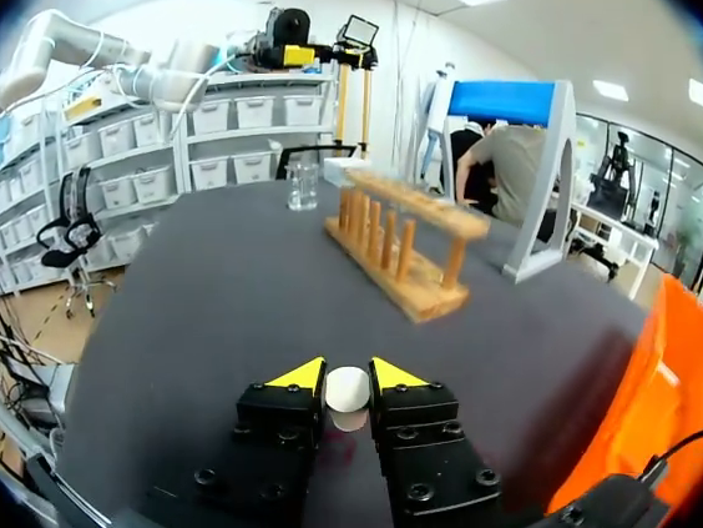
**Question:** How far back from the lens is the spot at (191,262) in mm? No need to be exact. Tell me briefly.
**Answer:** It's roughly 298 mm from the lens.

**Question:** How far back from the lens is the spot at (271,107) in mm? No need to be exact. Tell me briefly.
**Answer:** 1581 mm or so.

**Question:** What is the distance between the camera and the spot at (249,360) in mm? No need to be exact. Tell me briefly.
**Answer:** It's about 175 mm away.

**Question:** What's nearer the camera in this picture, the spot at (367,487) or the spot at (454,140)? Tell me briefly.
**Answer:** Looks like the spot at (367,487).

